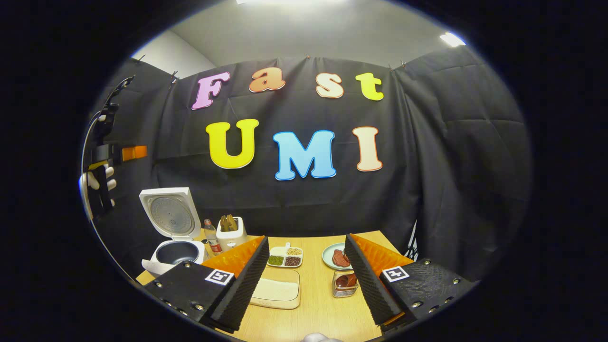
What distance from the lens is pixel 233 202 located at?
814mm

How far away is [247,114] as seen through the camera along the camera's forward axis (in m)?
0.786

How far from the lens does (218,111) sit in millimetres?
763

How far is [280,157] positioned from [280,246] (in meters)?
0.528

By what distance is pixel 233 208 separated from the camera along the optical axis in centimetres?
81.6

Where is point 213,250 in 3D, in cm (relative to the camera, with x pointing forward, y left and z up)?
(51.6, 41.3, -39.2)

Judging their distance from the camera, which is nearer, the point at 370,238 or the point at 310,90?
the point at 370,238

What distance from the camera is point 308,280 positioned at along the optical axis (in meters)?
0.435

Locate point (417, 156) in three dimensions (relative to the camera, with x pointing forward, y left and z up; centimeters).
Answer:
(81.3, -75.1, 12.9)

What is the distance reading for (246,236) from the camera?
0.597 m

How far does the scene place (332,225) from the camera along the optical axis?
87.1 centimetres

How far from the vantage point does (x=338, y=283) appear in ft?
1.105

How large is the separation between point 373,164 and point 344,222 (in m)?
0.442

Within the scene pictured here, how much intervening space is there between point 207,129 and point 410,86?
4.849 ft

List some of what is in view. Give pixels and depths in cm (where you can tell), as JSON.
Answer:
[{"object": "rice cooker", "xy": [173, 240]}, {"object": "white toaster", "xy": [231, 235], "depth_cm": 51.1}]

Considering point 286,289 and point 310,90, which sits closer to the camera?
point 286,289

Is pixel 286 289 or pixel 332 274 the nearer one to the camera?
pixel 286 289

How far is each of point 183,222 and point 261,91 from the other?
0.886m
